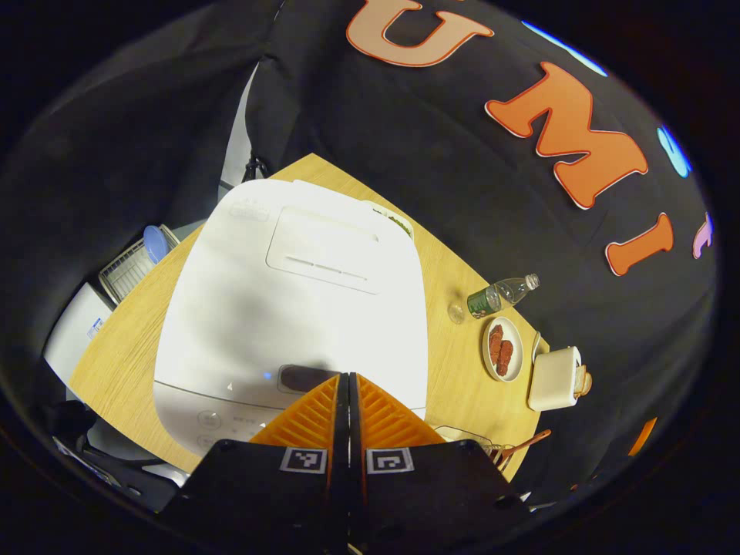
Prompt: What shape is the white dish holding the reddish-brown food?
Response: The dish is oval.

Prompt: Let me know how far beyond the white rice cooker seen at (290, 308) the plastic bottle seen at (499, 294) sits along the viewing direction. Measure in inches. Reply in plain English.
Response: 9.7 inches behind.

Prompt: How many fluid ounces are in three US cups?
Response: 24 fluid ounces

Prompt: please estimate depth for the point at (374, 331)
Measure in inches. Reply in plain English.
Response: Somewhere near 8.4 inches.

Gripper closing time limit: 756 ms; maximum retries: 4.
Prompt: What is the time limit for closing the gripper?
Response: 756 ms

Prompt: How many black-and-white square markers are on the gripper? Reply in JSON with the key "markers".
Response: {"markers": 2}

Prompt: How far does the point at (203, 237) lie from the point of view of this shot in inches? Reply in plain English.
Response: Estimated at 6.8 inches.

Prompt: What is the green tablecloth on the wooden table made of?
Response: There's no tablecloth; the wood is bare.

